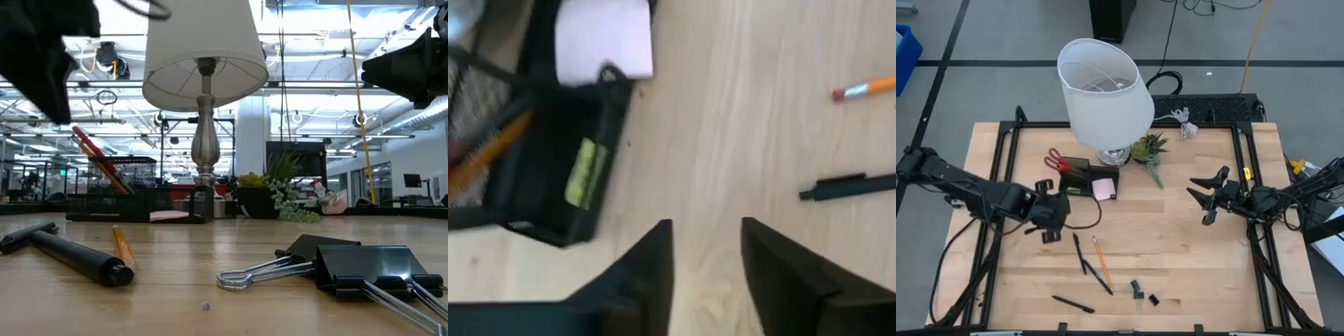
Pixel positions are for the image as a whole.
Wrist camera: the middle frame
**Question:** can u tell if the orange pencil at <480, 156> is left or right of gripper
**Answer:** Left

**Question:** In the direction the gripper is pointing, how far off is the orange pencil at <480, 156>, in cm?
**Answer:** 10.1 centimeters

